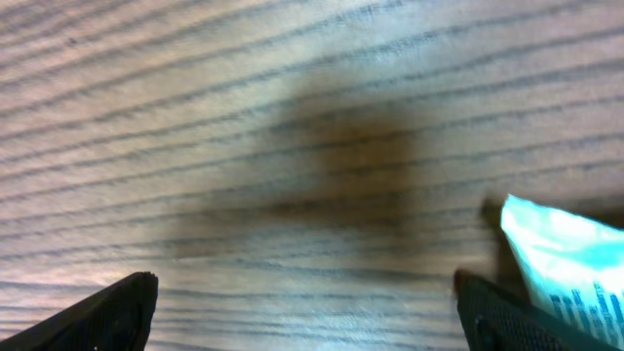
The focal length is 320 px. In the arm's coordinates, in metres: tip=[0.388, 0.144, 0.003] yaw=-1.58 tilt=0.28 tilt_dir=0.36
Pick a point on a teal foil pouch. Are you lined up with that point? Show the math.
Teal foil pouch: at (566, 248)
Spot straight below the gripper: (312, 273)
Offset right in the image ≈ 0.062 m
Offset up in the image ≈ 0.022 m
Image right, in the arm's axes = (cos(yaw), sin(yaw)) = (cos(-1.58), sin(-1.58)) = (-0.009, -1.000)
Image up, in the arm's axes = (-sin(yaw), cos(yaw)) = (1.000, -0.009)
Move = offset right · image right + offset up · image up = 0.062 · (-0.009, -1.000) + 0.022 · (1.000, -0.009) = (0.021, -0.062) m
New position = tip + move = (0.388, 0.144) + (0.021, -0.062) = (0.409, 0.082) m
Distance to move = √(0.021² + (-0.062)²) = 0.065 m
Lined up (within 0.02 m)? 0.065 ≥ 0.02, so no
